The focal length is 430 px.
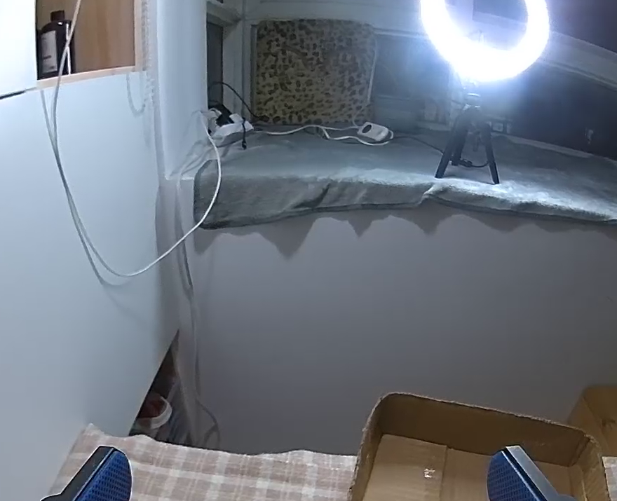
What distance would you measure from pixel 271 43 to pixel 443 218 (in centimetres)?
86.4

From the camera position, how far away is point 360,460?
36.1 cm

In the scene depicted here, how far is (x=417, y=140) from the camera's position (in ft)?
3.610

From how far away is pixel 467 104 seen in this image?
0.767 m

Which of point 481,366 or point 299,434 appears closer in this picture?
point 481,366

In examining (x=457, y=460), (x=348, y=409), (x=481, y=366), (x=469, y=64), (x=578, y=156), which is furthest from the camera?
(x=578, y=156)

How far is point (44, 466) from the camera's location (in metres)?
0.365

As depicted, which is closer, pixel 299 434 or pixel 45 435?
pixel 45 435

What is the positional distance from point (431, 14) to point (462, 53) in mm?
92

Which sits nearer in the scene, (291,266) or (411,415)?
(411,415)

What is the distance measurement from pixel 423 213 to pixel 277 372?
452 mm

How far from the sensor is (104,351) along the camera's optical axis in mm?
538

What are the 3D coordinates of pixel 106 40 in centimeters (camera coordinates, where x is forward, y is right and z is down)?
(61.2, -33.3, -37.0)

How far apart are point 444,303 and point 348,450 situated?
1.527ft

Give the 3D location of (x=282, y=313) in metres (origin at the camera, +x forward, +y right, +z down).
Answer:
(0.839, -0.052, 0.123)

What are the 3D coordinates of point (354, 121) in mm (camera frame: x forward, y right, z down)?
(1288, 139, -401)

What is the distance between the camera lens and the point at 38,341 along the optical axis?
0.385 metres

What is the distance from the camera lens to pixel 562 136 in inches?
54.22

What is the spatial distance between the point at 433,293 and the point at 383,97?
2.411ft

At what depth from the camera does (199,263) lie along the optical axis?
31.70 inches

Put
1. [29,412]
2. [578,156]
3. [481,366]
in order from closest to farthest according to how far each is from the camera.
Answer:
[29,412] < [481,366] < [578,156]

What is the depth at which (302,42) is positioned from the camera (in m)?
1.250

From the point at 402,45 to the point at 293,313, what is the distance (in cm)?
96.0
